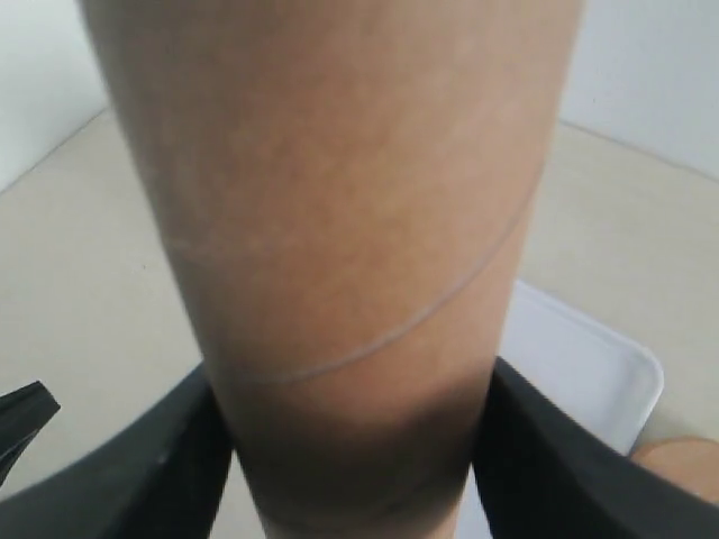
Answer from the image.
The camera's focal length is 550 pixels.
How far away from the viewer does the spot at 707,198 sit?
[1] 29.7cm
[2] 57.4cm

2

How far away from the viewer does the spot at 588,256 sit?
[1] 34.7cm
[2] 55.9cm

2

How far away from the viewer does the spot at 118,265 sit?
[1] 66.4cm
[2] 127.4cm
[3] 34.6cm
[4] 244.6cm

1

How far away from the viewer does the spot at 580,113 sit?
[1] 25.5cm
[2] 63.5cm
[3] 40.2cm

2

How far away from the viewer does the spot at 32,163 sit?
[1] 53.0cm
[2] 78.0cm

2

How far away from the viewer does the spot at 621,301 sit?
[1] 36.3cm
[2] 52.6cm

2

